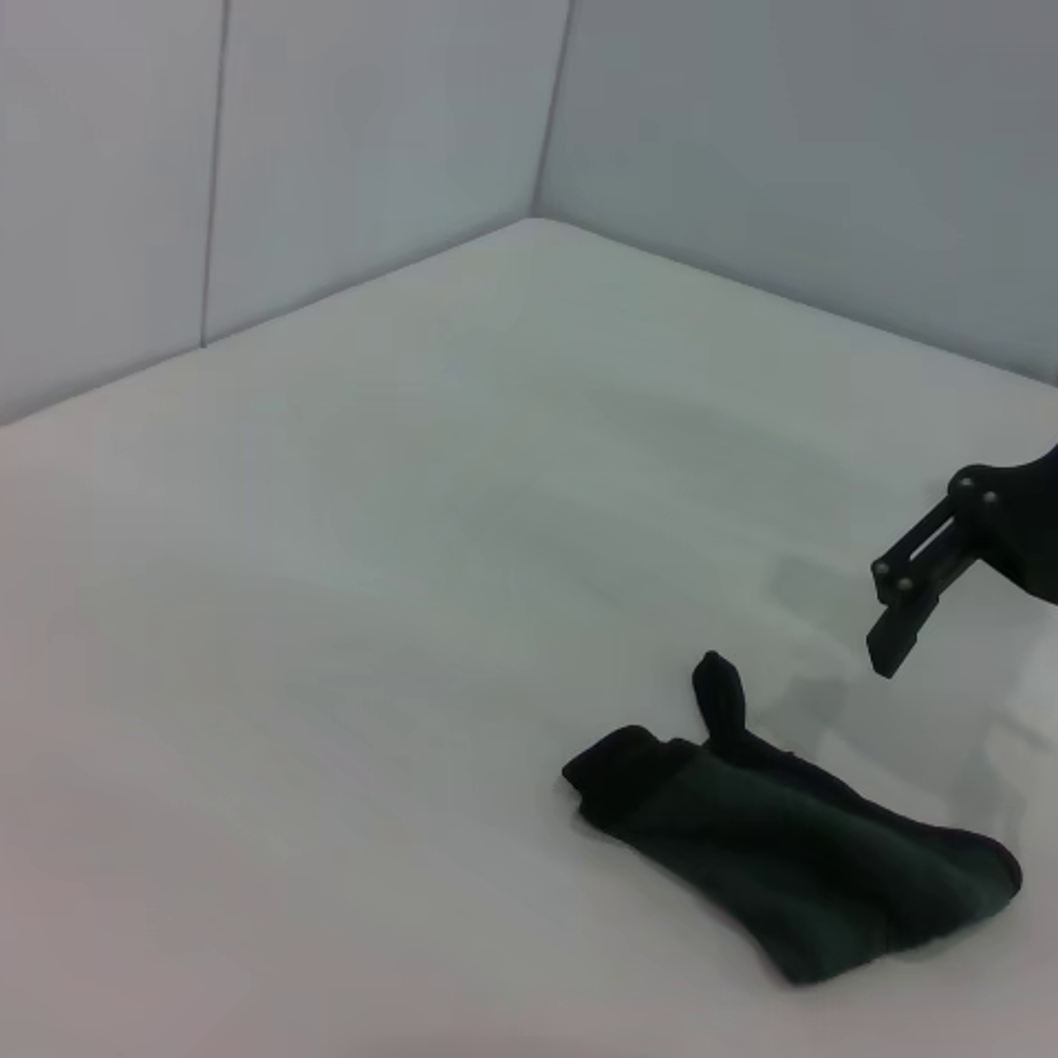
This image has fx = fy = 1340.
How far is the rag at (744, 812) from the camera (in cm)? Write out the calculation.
Actual span ≈ 11.4 cm
Endpoints: (619, 728), (932, 938)
Span in the image = √((932 − 619)² + (938 − 728)²) = 377 px
Depth = focal length × actual span ÷ span in the image = 1340 × 11.4 ÷ 377 = 40.5 cm
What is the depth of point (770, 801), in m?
0.415
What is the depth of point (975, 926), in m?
0.434
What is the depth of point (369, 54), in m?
0.712
